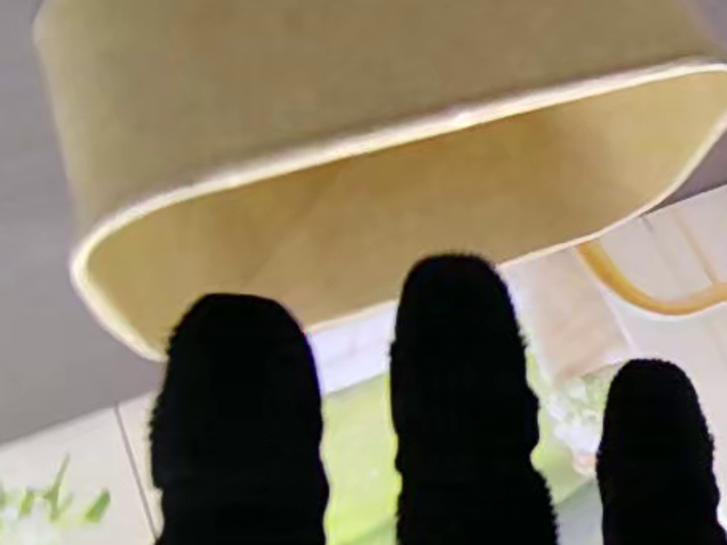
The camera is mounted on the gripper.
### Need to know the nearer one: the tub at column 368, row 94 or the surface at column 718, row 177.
The tub at column 368, row 94

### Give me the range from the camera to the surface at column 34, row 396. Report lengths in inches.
17.3 in

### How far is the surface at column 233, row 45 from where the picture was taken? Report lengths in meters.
0.191 m

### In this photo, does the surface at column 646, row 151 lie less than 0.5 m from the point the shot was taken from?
Yes

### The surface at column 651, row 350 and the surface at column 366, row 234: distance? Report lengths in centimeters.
24.0 cm

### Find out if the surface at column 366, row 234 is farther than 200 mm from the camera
Yes

